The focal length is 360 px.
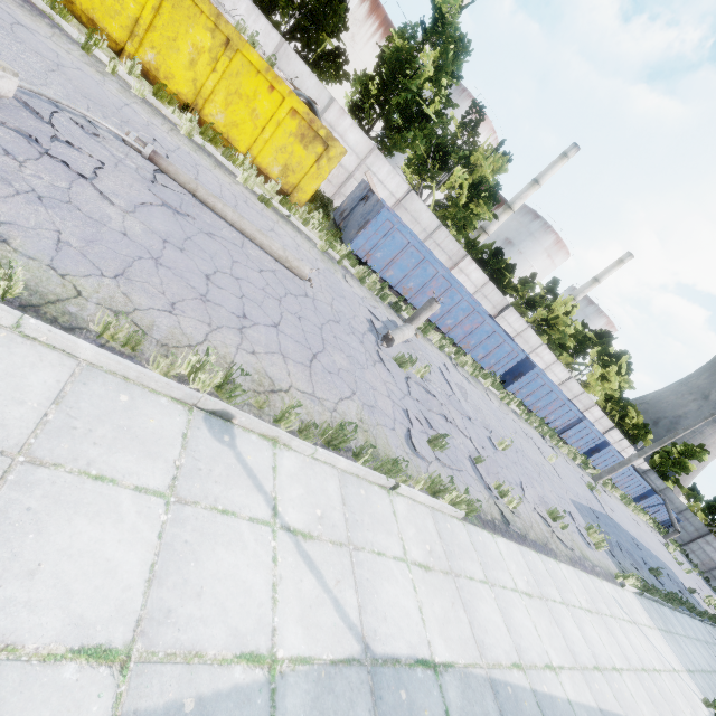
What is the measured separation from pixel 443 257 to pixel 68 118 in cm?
2007

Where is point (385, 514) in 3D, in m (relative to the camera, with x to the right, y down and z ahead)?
(0.37, 2.08, 4.77)

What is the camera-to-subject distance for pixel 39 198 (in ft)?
13.1

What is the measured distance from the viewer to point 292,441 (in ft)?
13.7

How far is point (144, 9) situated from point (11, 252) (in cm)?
994

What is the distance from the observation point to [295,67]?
15883 mm

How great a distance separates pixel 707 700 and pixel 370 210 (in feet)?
57.9

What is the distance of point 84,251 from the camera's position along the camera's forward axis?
155 inches

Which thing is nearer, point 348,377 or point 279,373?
point 279,373

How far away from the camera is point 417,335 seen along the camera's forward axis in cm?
1352

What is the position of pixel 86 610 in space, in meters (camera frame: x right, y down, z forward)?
(-1.57, 1.46, 2.07)

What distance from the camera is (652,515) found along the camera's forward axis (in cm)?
3772

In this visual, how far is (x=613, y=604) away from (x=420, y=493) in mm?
8219

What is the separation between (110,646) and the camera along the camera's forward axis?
2.04m

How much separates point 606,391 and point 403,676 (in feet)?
142

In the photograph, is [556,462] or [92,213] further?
[556,462]

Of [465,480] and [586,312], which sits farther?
[586,312]

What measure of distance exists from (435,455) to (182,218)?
253 inches

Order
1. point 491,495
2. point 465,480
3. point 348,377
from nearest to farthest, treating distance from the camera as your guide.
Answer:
1. point 348,377
2. point 465,480
3. point 491,495

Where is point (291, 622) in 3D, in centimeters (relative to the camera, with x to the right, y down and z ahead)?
(-54, 213, 289)

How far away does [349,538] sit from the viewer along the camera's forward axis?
399 cm

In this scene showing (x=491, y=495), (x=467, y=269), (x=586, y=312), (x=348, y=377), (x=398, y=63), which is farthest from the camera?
(x=586, y=312)

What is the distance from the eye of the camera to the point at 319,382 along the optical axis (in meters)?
5.83
